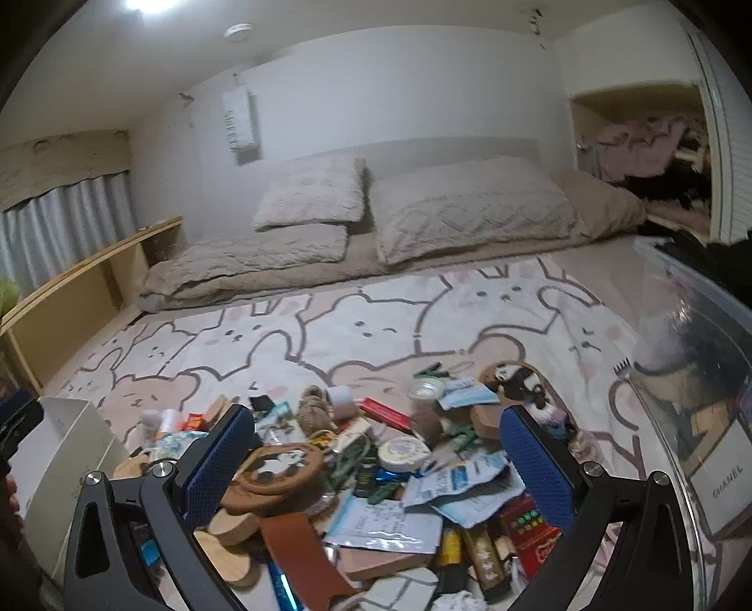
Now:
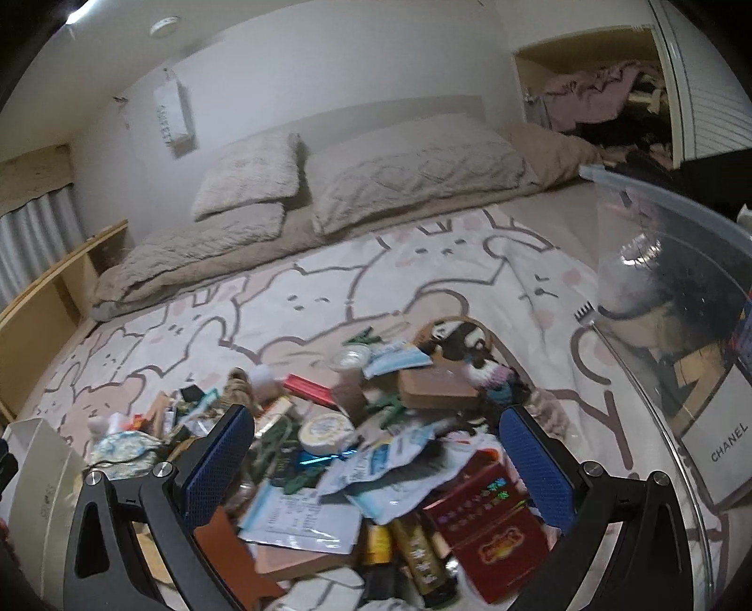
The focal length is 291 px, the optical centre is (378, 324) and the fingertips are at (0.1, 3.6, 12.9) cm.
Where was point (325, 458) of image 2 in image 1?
[399, 475]
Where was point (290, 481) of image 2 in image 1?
[373, 493]
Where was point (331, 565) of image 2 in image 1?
[411, 565]
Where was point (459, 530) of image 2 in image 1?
[524, 533]
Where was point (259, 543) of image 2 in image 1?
[343, 546]
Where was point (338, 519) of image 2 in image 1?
[422, 526]
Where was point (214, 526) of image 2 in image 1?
[290, 529]
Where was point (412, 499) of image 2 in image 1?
[488, 510]
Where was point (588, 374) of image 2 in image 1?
[621, 420]
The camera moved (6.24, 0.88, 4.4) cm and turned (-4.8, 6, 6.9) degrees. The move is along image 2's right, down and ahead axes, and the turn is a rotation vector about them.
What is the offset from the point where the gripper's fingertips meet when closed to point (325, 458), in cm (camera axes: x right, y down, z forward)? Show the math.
Same point in image 1: (399, 475)
Lens distortion: too large to triangulate
Estimated depth ≈ 24.6 cm
Right of the camera ≈ -4.9 cm
Down from the camera ≈ 12.5 cm
From the fingertips = (right, down, depth) - fingertips = (-4.9, 12.5, 24.6) - (0.1, 3.6, 12.9) = (-5.0, 8.9, 11.7) cm
Between the fingers? no
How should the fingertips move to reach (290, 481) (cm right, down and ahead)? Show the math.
Same point in image 1: (373, 493)
Lens distortion: too large to triangulate
Estimated depth ≈ 21.8 cm
Right of the camera ≈ -7.6 cm
Down from the camera ≈ 13.6 cm
From the fingertips = (right, down, depth) - fingertips = (-7.6, 13.6, 21.8) - (0.1, 3.6, 12.9) = (-7.7, 10.0, 8.9) cm
Between the fingers? no
